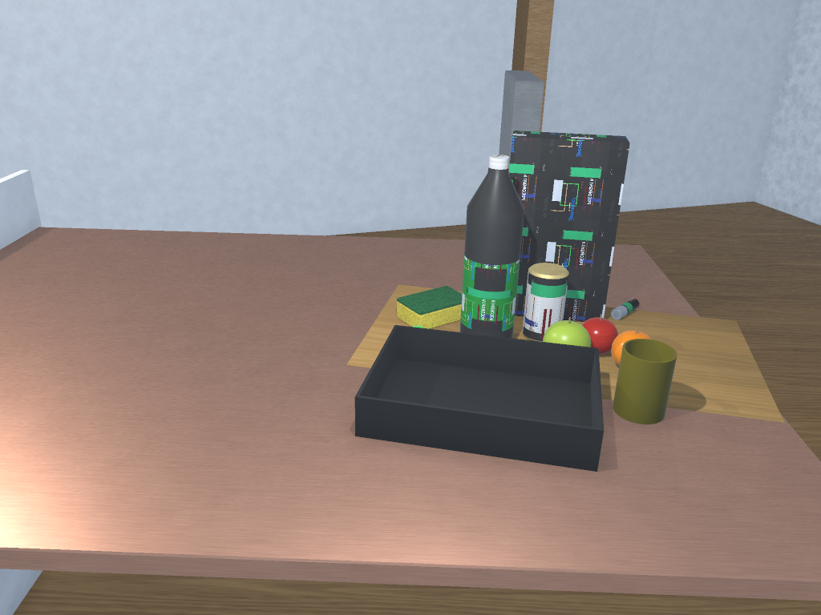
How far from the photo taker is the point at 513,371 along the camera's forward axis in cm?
106.1

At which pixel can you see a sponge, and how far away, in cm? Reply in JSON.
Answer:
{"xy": [430, 307], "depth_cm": 119.4}

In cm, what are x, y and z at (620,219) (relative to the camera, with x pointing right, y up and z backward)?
(140.3, 58.5, -462.7)

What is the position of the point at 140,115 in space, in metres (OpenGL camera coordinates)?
(-1.403, 0.998, -3.608)

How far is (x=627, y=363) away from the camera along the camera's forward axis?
933 millimetres

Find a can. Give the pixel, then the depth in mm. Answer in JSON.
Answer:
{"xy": [544, 299], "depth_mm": 1129}

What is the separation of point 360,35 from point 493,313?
3.11m

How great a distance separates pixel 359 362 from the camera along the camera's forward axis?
109.0 cm

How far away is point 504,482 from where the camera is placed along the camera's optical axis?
0.83m

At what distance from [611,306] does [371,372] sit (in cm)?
57.7

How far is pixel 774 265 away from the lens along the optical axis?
12.739 ft

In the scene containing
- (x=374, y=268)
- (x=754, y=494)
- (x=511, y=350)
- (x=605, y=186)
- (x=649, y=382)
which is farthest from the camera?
(x=374, y=268)

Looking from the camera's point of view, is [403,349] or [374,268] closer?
[403,349]

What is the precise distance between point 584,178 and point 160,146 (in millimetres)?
3094

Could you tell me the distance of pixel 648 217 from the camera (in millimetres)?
4692

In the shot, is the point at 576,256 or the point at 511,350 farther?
the point at 576,256

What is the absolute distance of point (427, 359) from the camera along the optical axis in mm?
1085

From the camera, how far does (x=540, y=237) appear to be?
119.4 cm

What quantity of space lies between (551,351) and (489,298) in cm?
12.8
